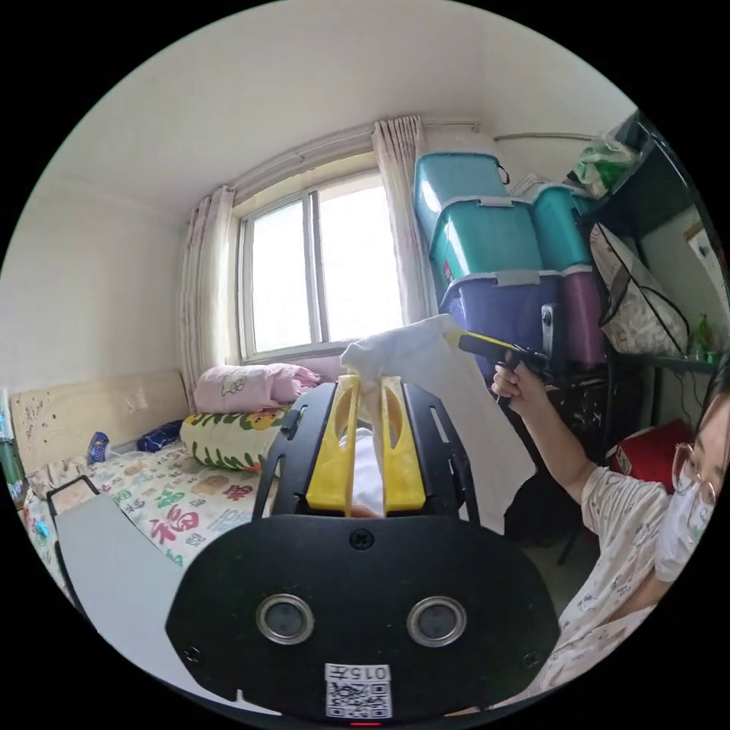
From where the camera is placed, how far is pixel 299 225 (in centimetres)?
267.7

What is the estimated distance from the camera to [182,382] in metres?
3.005

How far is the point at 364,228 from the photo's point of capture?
2439 mm

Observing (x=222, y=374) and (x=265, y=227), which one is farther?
(x=265, y=227)

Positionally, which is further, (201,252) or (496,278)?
(201,252)

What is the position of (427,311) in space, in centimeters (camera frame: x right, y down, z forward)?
(54.6, -54.1, 182.8)

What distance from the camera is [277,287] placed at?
287.6 cm

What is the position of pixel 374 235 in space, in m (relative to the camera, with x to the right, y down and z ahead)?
(0.096, -1.744, 2.412)

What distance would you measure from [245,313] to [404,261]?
2570 mm

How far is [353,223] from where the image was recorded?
8.093 feet

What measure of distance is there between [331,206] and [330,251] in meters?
0.765

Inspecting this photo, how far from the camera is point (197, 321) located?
2.534 m

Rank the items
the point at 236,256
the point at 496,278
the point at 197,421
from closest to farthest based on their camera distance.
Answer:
the point at 496,278 → the point at 197,421 → the point at 236,256

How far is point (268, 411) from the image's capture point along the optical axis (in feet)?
5.402

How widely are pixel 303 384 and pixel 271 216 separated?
306.9 centimetres

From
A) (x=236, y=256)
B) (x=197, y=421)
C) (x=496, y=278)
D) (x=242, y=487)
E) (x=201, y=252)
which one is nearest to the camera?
(x=496, y=278)

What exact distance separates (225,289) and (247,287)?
365 mm

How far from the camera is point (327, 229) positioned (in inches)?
101.62

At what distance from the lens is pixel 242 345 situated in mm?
3041

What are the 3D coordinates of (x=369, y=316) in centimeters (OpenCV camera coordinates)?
(3.6, -67.5, 257.1)

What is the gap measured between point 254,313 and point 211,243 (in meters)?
1.369

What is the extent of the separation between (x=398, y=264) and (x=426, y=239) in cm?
35.9

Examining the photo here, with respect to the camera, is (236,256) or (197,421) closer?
(197,421)
